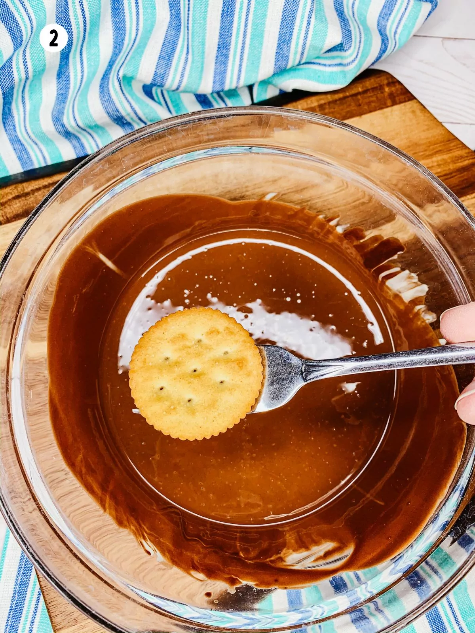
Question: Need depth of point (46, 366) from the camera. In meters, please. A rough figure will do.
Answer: 0.30m

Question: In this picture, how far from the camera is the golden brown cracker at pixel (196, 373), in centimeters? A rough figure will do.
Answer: 29cm

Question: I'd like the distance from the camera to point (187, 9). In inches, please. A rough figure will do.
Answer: 12in

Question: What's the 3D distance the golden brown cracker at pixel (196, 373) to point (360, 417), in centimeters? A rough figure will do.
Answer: 7cm

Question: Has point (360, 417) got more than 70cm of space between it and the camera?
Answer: no

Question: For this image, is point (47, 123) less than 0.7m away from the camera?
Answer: yes

